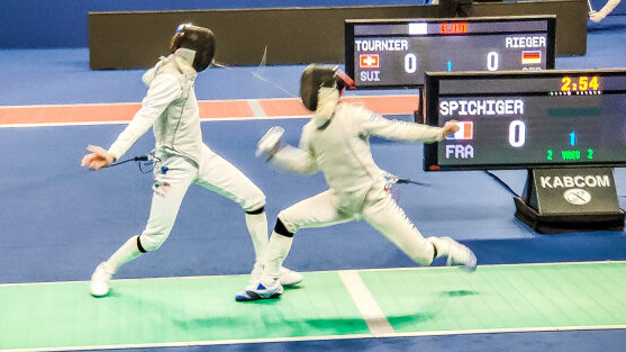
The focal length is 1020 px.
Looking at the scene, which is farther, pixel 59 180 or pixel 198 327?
pixel 59 180

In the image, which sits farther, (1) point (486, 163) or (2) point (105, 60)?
(2) point (105, 60)

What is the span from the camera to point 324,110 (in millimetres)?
6069

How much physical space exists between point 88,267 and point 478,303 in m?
2.76

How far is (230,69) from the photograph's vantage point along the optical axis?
16.4m

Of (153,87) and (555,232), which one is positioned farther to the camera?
(555,232)

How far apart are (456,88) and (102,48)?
9.89 meters

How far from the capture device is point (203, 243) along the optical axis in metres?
7.80

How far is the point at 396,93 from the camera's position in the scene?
13.8 meters

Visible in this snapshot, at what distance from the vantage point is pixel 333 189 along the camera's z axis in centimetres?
627

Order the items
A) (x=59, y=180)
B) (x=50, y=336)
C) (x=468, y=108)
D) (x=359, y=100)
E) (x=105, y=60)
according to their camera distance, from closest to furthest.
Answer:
(x=50, y=336) < (x=468, y=108) < (x=59, y=180) < (x=359, y=100) < (x=105, y=60)

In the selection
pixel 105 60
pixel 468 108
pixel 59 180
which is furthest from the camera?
pixel 105 60

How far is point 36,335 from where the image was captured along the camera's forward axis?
19.6ft

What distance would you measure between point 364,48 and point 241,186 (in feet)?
15.9

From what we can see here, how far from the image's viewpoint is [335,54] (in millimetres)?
17033

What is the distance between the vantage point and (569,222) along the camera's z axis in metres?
7.97

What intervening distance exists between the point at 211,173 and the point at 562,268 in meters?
2.57

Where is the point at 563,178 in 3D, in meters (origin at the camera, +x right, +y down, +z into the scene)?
(1.97, 0.02, 8.10)

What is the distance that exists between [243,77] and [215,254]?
840 centimetres

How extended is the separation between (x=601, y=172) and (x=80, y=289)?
4.16 meters

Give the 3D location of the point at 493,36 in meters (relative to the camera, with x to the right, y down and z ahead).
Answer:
(1.90, -1.47, 10.81)

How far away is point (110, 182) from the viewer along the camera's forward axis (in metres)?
9.58

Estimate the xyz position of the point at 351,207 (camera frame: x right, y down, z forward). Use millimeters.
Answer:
(233, 192, 6261)
